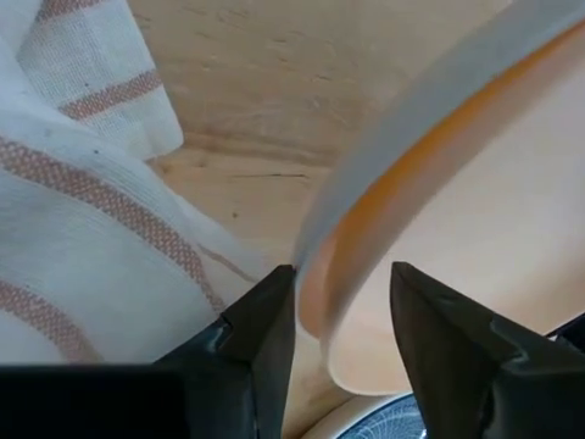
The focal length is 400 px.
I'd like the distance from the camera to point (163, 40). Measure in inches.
5.9 inches

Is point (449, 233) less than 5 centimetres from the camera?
Nope

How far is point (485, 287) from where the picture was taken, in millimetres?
156 millimetres

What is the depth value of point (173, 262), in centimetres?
10.0 centimetres

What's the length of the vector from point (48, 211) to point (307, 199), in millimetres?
140 millimetres

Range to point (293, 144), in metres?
0.197 metres

